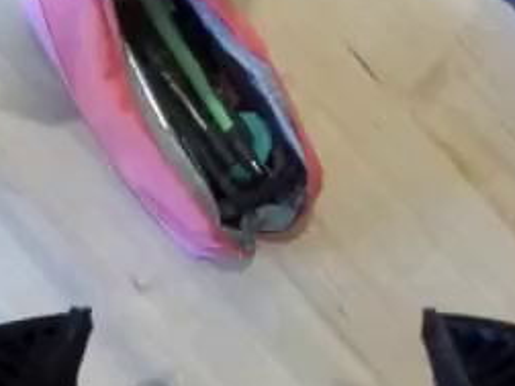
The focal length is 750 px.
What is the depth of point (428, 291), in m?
0.487
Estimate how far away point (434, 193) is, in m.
0.497
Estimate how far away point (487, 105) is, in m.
0.511
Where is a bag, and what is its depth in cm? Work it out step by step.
Pixel: (80, 56)
Endpoints: (85, 118), (250, 25)
Size in pixels = √((250 − 85)² + (118 − 25)²) = 189 px
True size ≈ 11.2 cm
Depth = focal length × true size / size in pixels = 750 × 11.2 / 189 = 44.4 cm
